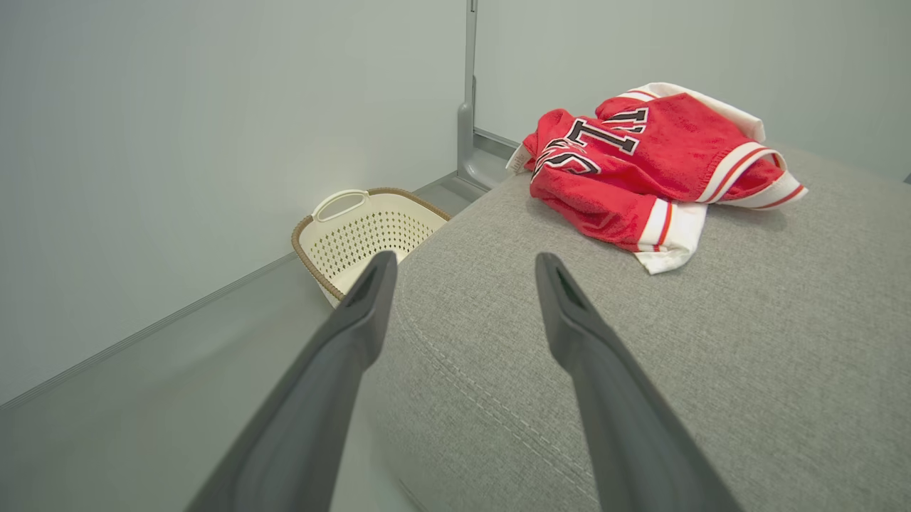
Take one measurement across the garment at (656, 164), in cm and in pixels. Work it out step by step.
Actual span ~ 17.0 cm
Edges: (564, 217), (747, 113)
Apparent span = sqrt((747 - 564)**2 + (217 - 113)**2) = 210 px
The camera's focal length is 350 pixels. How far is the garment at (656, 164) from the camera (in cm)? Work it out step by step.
Distance = focal length * actual span / apparent span = 350 * 17.0 / 210 = 28.3 cm
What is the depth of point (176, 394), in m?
0.480
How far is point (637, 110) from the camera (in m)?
0.284
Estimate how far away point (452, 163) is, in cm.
86.4
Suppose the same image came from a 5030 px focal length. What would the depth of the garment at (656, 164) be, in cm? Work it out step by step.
Distance = focal length * actual span / apparent span = 5030 * 17.0 / 210 = 407.2 cm
